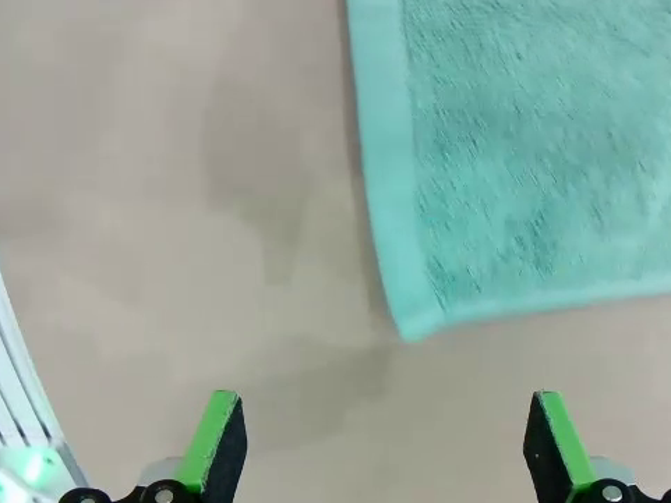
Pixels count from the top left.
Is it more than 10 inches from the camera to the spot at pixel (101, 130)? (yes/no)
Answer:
no
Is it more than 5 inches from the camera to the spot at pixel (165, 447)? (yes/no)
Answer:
yes
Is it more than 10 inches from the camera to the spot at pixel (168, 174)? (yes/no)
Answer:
no
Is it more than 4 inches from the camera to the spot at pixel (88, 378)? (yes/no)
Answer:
yes
